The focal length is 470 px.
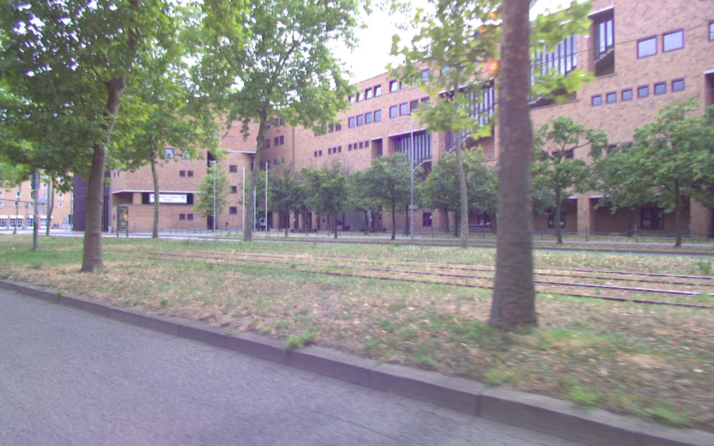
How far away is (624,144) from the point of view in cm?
3572

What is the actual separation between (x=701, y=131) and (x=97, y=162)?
25989 mm

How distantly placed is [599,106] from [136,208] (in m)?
61.6

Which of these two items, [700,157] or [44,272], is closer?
[44,272]

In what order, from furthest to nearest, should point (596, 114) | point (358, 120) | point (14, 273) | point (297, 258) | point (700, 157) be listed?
point (358, 120) → point (596, 114) → point (700, 157) → point (297, 258) → point (14, 273)

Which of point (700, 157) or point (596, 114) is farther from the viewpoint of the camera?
point (596, 114)

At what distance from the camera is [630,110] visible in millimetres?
39581

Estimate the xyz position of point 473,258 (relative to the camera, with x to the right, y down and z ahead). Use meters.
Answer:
(3.83, 1.12, 15.66)

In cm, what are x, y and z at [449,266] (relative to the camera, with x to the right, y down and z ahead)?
(273, 125, 1404)

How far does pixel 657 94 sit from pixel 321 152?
148 feet

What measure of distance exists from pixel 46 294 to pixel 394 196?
26.1 m

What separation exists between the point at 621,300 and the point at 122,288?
29.1 ft

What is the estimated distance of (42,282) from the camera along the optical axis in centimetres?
1023

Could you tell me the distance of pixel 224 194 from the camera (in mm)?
62279

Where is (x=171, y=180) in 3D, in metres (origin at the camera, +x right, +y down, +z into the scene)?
(-28.76, -6.29, 70.78)

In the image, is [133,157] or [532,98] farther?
[133,157]

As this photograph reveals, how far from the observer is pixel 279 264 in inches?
622

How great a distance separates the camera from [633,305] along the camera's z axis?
24.1 feet

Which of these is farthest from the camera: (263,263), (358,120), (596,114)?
(358,120)

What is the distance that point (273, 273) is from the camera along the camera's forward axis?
1190cm

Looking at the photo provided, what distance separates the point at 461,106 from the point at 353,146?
2410 inches

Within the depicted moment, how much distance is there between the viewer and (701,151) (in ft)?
73.4

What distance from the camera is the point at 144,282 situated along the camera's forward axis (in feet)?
32.1
